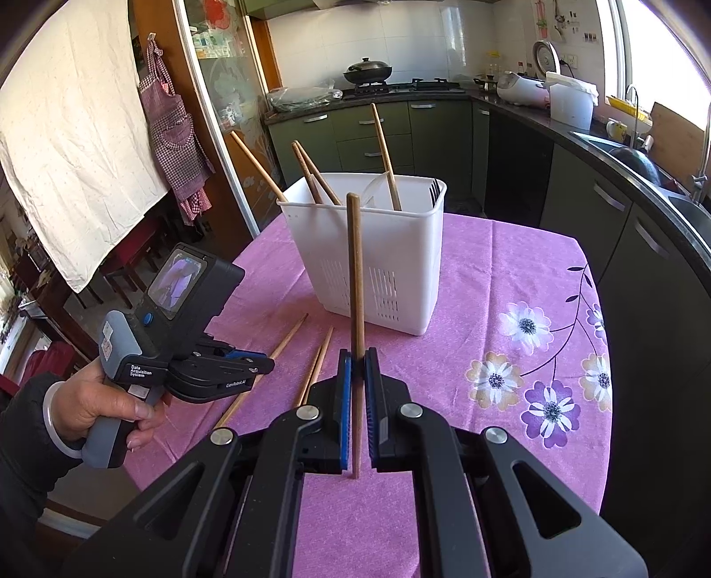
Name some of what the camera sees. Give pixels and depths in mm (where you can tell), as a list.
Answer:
- dark wooden chopstick [354,267]
- white slotted plastic holder [382,267]: 233 mm

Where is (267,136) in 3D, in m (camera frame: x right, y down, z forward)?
(-0.547, -1.002, 1.481)

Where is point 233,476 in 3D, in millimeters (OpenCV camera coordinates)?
(-35, 54, 62)

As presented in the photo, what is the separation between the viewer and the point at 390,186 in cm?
22.8

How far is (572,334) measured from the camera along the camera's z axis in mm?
247

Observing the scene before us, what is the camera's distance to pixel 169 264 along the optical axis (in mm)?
190

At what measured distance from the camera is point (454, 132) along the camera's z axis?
1400mm

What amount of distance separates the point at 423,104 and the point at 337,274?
5.105 feet

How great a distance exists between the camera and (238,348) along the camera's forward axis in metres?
0.323

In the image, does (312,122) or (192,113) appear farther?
(312,122)

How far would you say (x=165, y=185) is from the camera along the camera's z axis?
3.404ft

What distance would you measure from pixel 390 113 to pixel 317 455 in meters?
1.718

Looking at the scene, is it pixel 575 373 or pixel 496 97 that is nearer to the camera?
pixel 575 373

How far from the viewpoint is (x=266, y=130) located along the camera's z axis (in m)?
1.464

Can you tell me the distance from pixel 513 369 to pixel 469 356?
5.1 cm

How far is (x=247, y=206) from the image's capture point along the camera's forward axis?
1.272 m

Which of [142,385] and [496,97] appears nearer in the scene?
[142,385]

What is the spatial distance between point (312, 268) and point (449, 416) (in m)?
0.200
